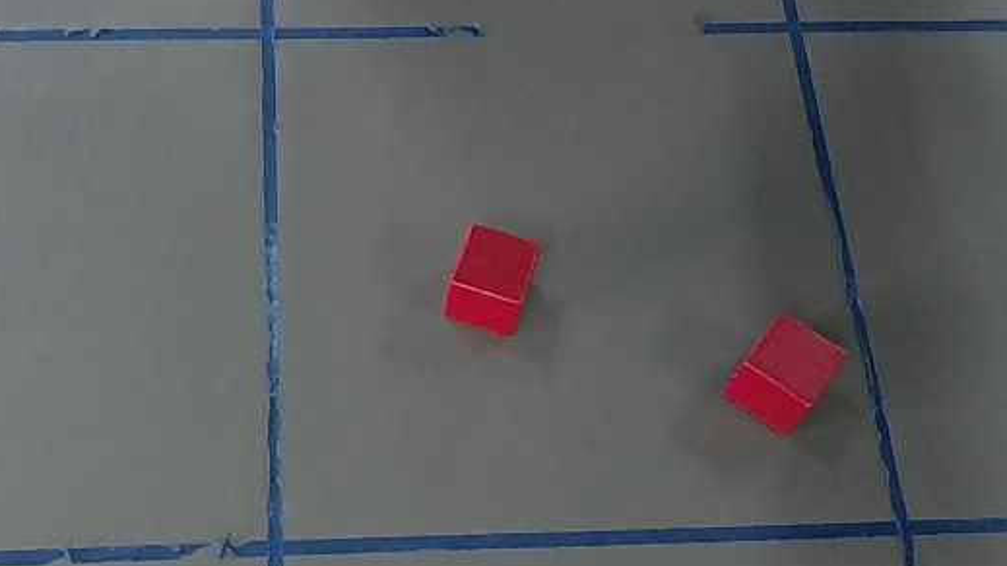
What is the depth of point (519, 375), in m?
0.89
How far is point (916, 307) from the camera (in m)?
0.93
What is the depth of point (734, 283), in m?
0.93
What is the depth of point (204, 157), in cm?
95.5
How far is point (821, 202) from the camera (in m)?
0.96
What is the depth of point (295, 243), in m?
0.92
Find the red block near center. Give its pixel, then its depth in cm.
(491, 282), 86.3 cm
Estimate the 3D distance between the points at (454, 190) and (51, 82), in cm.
30.4
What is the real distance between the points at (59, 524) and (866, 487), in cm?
52.1
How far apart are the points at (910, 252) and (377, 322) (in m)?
0.38
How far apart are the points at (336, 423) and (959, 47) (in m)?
0.57
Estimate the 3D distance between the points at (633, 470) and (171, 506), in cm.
29.8
